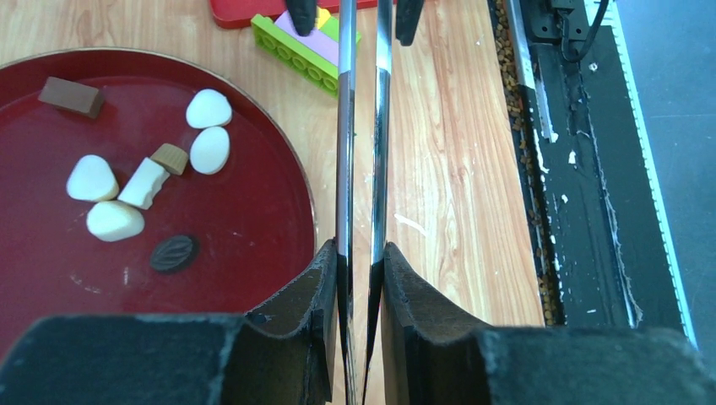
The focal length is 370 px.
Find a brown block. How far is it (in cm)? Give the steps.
Position in the image: (75, 97)
Opposite edges: (68, 110), (76, 83)
Apparent span = sqrt((76 - 68)**2 + (110 - 83)**2) = 28 px
Real span ~ 2.2 cm
Distance = focal length * real span / apparent span = 370 * 2.2 / 28 = 29.1 cm
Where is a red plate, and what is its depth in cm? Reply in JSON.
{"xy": [242, 207], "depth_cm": 29.2}
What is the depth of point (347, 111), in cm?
12.1
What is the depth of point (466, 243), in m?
0.321
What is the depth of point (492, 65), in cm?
36.5
